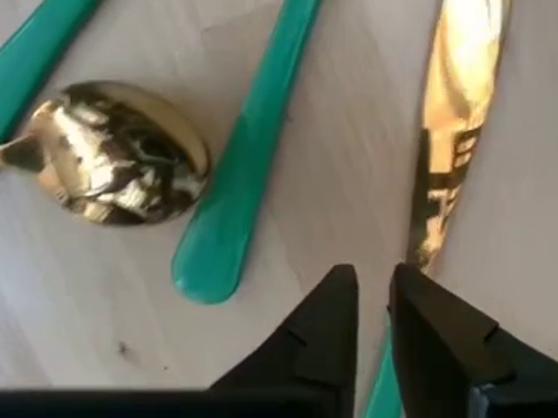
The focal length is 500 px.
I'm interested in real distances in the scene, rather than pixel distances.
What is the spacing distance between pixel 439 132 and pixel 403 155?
0.013 metres

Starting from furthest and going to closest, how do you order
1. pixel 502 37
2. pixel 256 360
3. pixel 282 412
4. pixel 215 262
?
pixel 215 262
pixel 502 37
pixel 256 360
pixel 282 412

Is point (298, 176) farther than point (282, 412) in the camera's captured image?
Yes

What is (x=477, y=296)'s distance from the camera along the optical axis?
6.22 inches

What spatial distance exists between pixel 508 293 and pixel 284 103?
0.094m

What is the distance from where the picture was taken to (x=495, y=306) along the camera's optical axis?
6.22 inches

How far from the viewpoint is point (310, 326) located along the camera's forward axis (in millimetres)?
76

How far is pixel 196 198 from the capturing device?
0.154 metres

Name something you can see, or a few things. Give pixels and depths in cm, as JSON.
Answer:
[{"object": "teal-green handle", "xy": [252, 149], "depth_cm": 15.2}, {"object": "shiny gold spoon bowl", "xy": [121, 149], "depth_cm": 13.8}, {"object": "gold knife blade", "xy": [456, 80], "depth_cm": 14.3}]

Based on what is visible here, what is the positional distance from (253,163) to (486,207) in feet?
0.242

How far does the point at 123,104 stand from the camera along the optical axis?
5.57 inches

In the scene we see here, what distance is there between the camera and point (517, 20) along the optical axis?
13.8 centimetres

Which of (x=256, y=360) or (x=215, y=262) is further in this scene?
(x=215, y=262)

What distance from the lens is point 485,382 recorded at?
5.9 cm

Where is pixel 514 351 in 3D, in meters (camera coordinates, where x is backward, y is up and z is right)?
(-0.066, -0.020, 0.032)

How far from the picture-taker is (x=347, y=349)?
0.236ft

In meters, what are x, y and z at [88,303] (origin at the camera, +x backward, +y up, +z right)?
(-0.172, -0.032, -0.063)

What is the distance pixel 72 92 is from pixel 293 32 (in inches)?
2.52
